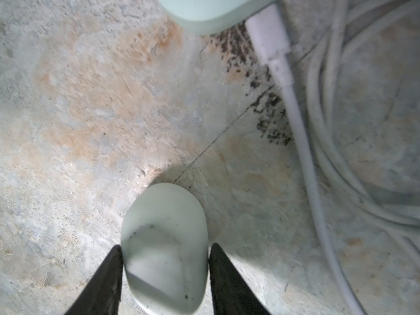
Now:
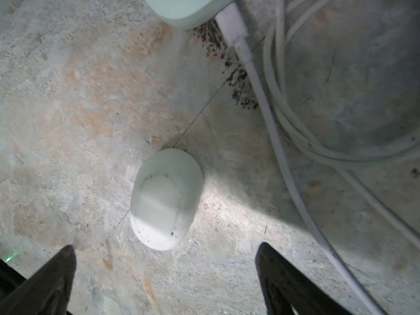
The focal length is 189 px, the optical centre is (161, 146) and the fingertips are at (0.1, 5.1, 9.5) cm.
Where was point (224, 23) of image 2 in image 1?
[258, 32]
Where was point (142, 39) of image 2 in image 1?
[140, 42]
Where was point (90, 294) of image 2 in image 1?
out of view
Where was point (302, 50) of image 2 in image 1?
[357, 75]
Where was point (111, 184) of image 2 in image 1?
[94, 217]
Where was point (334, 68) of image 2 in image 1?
[398, 103]
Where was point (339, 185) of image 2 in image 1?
[386, 246]
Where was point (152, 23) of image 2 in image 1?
[155, 22]
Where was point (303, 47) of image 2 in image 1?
[358, 72]
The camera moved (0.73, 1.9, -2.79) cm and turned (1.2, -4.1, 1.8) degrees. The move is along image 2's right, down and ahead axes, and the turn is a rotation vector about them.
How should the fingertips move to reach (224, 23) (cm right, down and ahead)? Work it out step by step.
Match in image 1: (258, 32)
Lens distortion: small
Without the rotation = (258, 32) rotated by (-1.2, 4.1, -1.8) degrees = (271, 30)
Disparity in x = 271 - 224 = 47 px
Pixels from centre = 271 - 161 = 110 px
Depth = (focal length · move right - pixels from centre · move ahead) / disparity = (189 · 0.73 - 110 · (-2.79)) / 47 = (137.97 - (-306.9)) / 47 = 444.87 / 47 = 9.5 cm
Right of the camera ≈ 3.1 cm
Down from the camera ≈ -5.7 cm
Offset = (right, down, depth) - fingertips = (3.1, -5.7, 9.5) - (0.1, 5.1, 9.5) = (3.0, -10.8, 0.0) cm
Would closing now pinch that exact spot? no
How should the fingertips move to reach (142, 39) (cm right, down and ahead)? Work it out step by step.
Match in image 1: (140, 42)
Lens distortion: small
Without the rotation = (140, 42) rotated by (-1.2, 4.1, -1.8) degrees = (151, 48)
Disparity in x = 151 - 142 = 9 px, too small to triangulate
Estimated depth ≈ 12.1 cm
Right of the camera ≈ -1.2 cm
Down from the camera ≈ -6.4 cm
Offset = (right, down, depth) - fingertips = (-1.2, -6.4, 12.1) - (0.1, 5.1, 9.5) = (-1.3, -11.5, 2.6) cm
Would closing now pinch that exact spot? no
